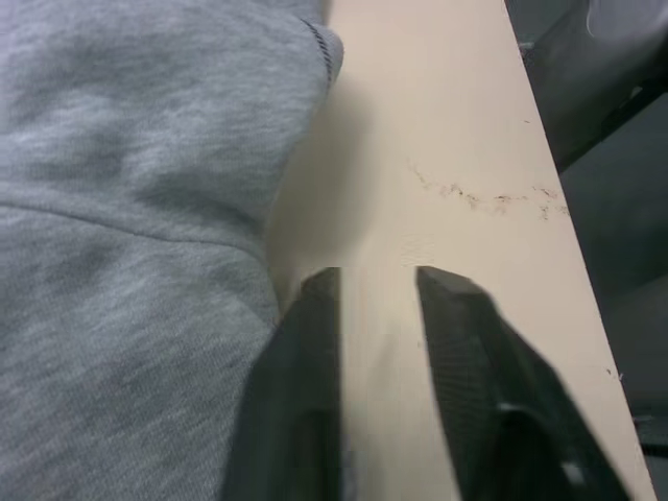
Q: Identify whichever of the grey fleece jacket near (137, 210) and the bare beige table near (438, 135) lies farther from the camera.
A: bare beige table
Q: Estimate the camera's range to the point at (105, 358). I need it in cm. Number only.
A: 8.1
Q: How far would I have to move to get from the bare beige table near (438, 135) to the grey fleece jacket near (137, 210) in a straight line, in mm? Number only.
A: 135
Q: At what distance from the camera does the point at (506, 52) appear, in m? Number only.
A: 0.196
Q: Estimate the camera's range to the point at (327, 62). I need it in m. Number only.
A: 0.122
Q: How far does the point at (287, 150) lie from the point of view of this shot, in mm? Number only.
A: 114
